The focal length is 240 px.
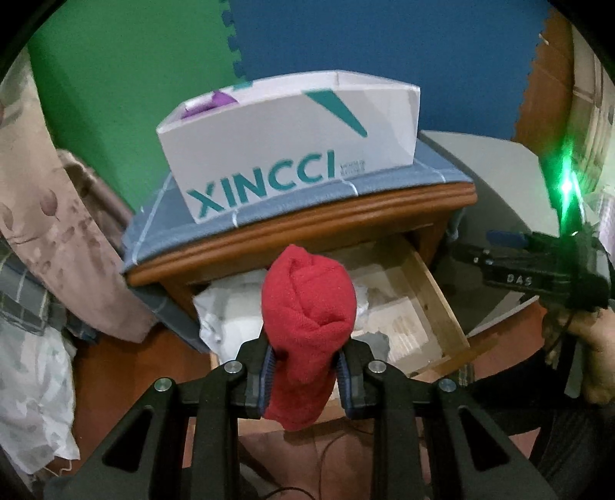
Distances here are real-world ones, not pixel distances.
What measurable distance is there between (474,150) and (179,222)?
56.8 cm

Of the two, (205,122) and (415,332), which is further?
(415,332)

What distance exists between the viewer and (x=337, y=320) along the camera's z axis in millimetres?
90

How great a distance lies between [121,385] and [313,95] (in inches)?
37.48

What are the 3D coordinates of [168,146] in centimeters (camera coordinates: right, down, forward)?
(-12.3, -10.2, 16.7)

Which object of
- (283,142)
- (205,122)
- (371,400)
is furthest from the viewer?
(283,142)

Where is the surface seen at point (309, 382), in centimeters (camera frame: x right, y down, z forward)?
(0.2, 5.5, 9.7)

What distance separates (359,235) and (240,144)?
0.18m

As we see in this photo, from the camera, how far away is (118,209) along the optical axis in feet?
1.76

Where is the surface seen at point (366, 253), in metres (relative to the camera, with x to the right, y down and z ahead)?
(0.122, -0.015, 0.468)

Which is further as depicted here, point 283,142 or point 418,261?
point 418,261

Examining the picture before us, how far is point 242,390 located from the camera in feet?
0.23

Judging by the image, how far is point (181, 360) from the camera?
0.61 meters

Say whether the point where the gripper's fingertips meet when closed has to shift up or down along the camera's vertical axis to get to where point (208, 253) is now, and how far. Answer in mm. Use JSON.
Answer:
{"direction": "up", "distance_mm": 42}

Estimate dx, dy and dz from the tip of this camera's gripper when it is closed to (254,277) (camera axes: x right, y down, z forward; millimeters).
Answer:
(-83, -8, 244)

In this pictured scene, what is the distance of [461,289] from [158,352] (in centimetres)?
89.5

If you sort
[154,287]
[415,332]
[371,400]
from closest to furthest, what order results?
1. [371,400]
2. [154,287]
3. [415,332]

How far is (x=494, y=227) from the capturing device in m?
0.33

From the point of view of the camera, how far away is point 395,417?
52mm

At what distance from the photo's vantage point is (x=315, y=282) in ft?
0.32

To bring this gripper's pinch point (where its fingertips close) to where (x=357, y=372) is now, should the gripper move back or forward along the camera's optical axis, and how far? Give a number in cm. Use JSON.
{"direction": "back", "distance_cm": 5.5}

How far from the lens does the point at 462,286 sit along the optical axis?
1.518ft

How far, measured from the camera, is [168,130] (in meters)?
0.16

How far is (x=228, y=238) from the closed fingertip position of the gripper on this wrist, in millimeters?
134

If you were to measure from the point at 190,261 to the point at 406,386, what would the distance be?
22.4 centimetres

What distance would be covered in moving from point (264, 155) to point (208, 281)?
18.9cm

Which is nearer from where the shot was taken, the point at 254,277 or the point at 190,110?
the point at 190,110
